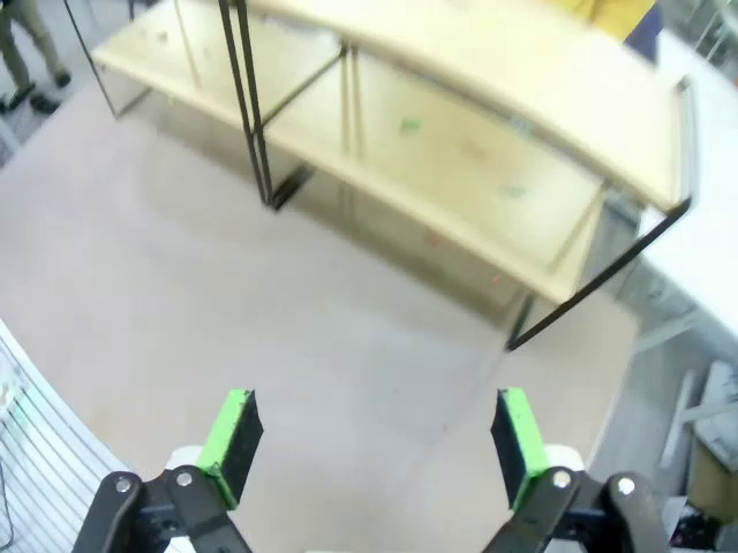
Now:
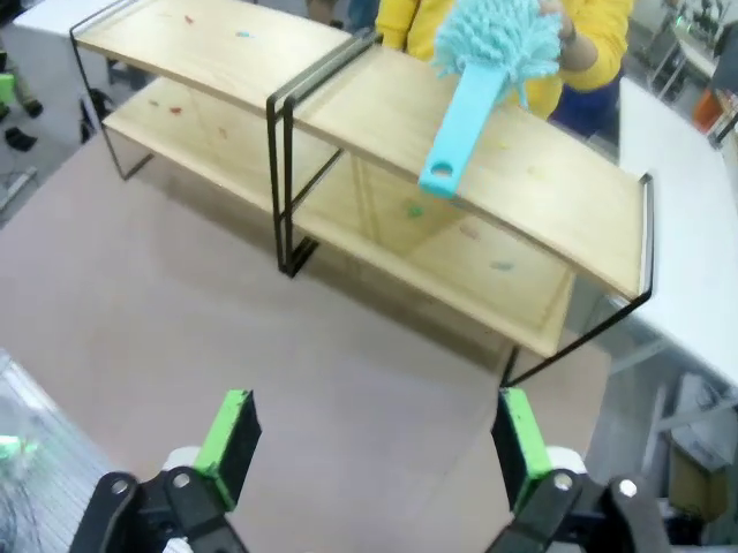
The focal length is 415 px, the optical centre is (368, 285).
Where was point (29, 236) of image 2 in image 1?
[18, 176]
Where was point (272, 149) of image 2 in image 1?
[236, 44]
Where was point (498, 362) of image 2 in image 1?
[507, 317]
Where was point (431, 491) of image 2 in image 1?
[419, 462]
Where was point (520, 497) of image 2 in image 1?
on the gripper
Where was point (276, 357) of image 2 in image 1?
[250, 295]
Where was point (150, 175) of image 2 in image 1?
[142, 113]
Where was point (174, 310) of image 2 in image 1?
[148, 243]
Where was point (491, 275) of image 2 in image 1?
[498, 203]
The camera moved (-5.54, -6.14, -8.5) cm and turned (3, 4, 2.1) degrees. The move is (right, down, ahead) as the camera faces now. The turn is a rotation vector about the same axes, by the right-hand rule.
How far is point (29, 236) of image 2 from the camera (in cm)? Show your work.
Same point in image 1: (18, 176)
Lens distortion: too large to triangulate
Depth ~ 63.3 cm
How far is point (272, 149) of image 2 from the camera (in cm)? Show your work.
Same point in image 1: (236, 44)
Lens distortion: too large to triangulate
Depth ~ 42.8 cm
